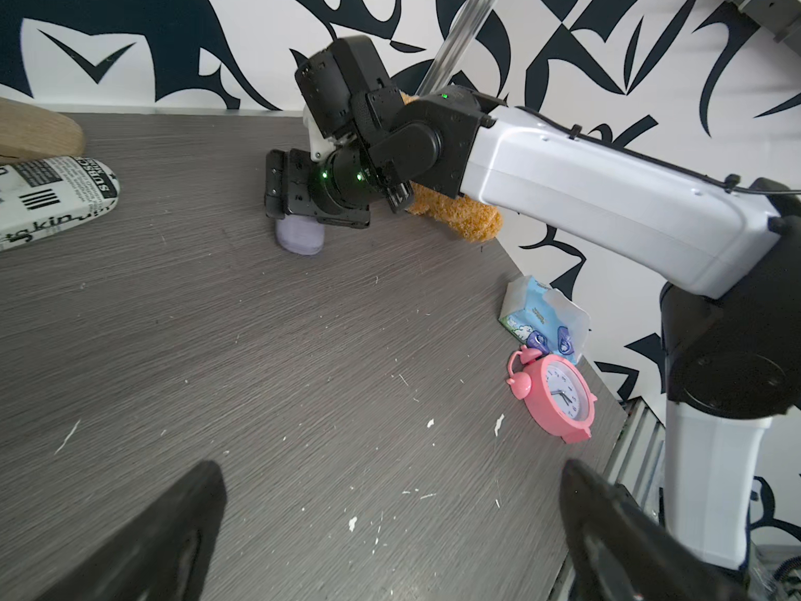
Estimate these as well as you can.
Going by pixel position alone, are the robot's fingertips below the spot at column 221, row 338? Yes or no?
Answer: Yes
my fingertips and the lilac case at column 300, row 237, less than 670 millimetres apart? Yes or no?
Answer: Yes
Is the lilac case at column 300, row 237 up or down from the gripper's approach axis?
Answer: Down
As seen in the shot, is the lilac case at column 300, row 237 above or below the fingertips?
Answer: Above
